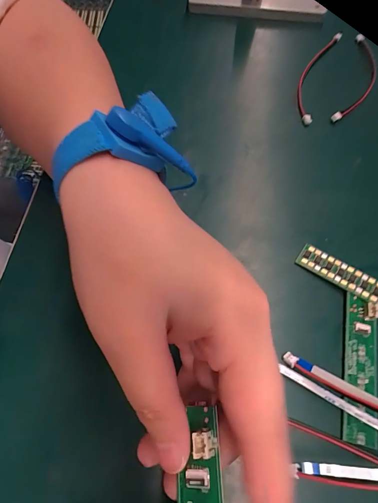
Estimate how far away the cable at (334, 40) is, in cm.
27.9
